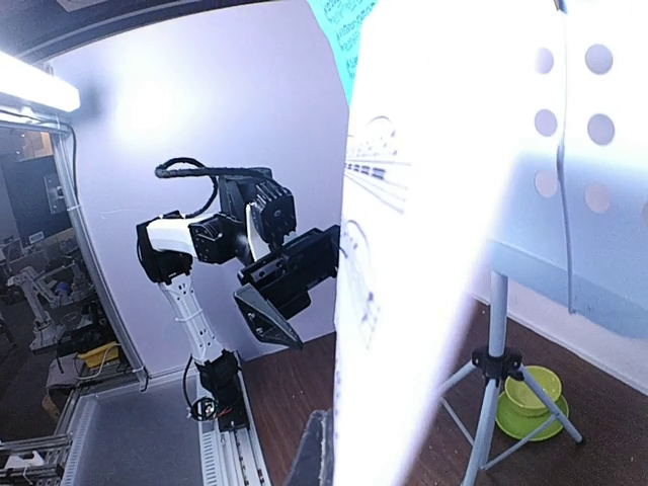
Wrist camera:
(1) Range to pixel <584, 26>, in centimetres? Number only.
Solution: 13.0
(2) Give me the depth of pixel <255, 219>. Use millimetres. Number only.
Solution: 305
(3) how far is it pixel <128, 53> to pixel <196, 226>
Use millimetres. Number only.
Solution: 567
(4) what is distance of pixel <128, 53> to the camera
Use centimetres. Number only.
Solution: 64.4
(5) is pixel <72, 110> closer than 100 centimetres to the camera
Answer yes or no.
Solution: Yes.
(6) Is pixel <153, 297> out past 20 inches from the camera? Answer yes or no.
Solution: Yes.
